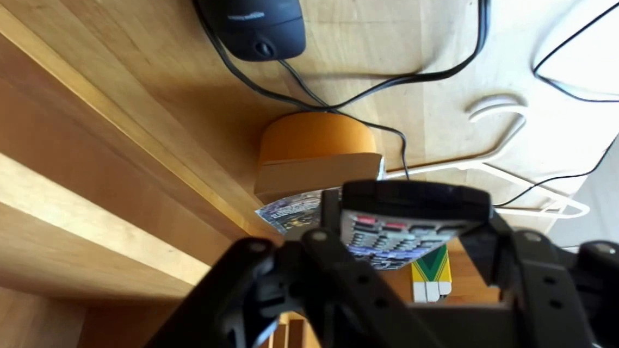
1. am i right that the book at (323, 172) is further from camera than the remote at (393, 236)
yes
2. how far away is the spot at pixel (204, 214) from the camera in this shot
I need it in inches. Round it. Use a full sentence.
The spot at pixel (204, 214) has a depth from the camera of 22 inches.
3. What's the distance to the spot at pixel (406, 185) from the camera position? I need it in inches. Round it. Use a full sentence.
The spot at pixel (406, 185) lies at roughly 5 inches from the camera.
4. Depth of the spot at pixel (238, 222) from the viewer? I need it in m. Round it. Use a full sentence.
The z-distance from the camera to the spot at pixel (238, 222) is 0.59 meters.
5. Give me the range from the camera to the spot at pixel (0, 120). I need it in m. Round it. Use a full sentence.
Relative to the camera, the spot at pixel (0, 120) sits at a depth of 0.31 meters.
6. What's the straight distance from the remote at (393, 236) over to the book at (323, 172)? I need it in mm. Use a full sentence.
The direct distance between the remote at (393, 236) and the book at (323, 172) works out to 190 millimeters.
